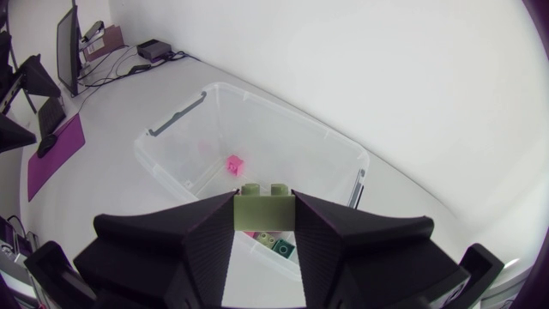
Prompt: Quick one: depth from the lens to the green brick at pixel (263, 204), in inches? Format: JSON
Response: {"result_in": 3.9}

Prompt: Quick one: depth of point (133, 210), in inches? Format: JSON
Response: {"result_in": 12.6}

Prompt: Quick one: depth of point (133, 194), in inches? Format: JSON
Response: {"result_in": 13.6}

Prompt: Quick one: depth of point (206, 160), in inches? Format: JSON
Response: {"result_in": 15.1}

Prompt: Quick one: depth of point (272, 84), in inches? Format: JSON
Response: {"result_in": 23.9}

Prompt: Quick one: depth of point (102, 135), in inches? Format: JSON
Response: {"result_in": 17.5}

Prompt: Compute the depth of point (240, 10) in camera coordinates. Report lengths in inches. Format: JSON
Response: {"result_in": 19.7}

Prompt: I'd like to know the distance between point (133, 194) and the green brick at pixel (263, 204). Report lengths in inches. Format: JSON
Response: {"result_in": 15.3}

